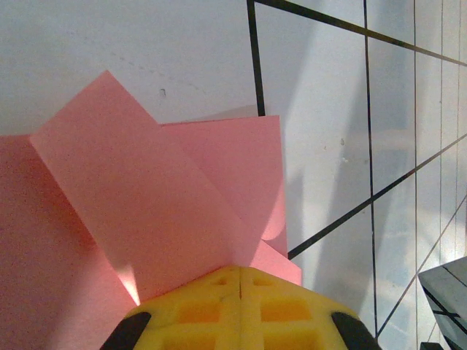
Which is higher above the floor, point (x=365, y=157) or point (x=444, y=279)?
It's point (x=444, y=279).

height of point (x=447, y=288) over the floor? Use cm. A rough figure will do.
It's 5 centimetres up.

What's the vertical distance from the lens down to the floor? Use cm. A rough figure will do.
It's 7 centimetres up.

